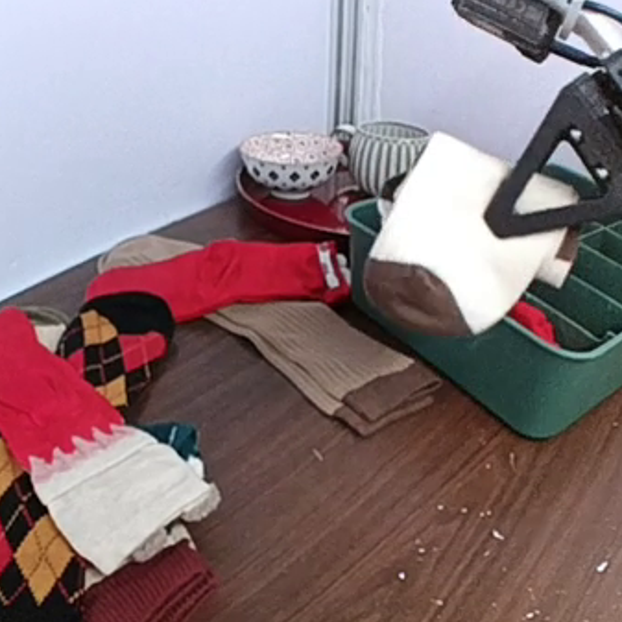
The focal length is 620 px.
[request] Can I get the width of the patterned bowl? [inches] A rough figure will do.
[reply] 4
